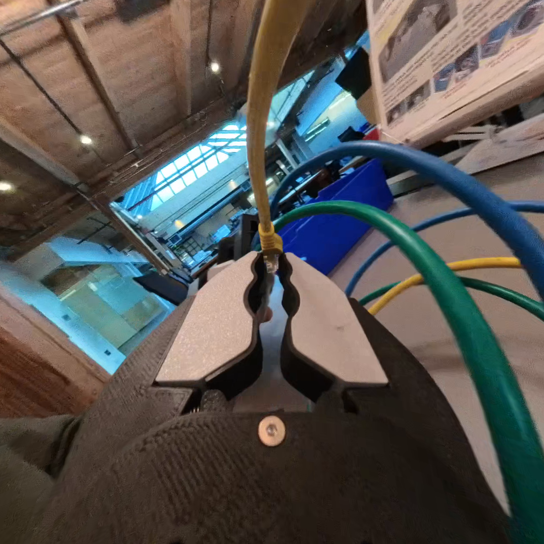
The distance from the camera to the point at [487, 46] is 275 mm.
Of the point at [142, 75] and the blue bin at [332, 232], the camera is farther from the point at [142, 75].
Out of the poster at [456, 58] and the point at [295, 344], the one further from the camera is the poster at [456, 58].
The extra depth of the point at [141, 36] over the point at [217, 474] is 2882 mm.
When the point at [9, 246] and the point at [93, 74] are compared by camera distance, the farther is the point at [9, 246].
